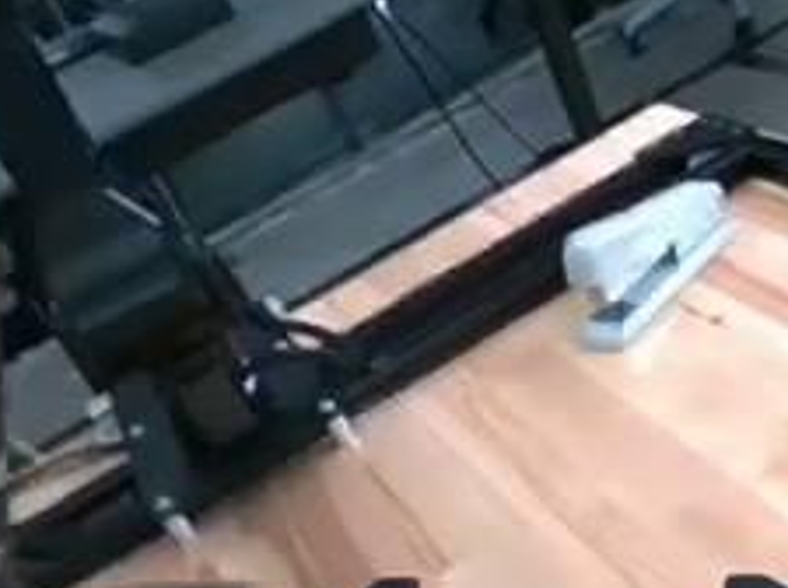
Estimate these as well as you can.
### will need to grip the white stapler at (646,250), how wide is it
Approximately 56 millimeters.

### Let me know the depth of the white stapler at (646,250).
Approximately 646 millimeters.

